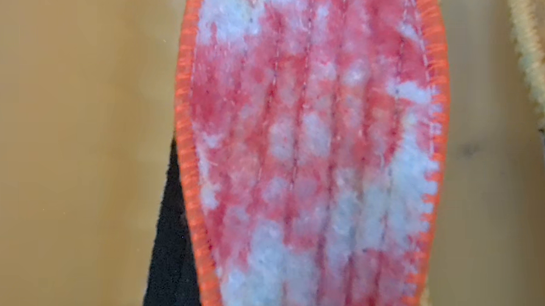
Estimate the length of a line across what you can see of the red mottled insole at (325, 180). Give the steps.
True span ≈ 6.0 cm
Endpoints: (181, 180), (439, 180)
Span in the image = 439 - 181 = 258 px
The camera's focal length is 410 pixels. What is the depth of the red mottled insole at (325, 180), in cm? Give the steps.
Depth = focal length × true span / span in the image = 410 × 6.0 / 258 = 9.5 cm
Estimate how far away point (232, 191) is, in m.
0.098
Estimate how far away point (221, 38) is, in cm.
11.0
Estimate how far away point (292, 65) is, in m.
0.103
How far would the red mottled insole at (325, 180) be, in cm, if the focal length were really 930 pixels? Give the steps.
Depth = focal length × true span / span in the image = 930 × 6.0 / 258 = 21.6 cm
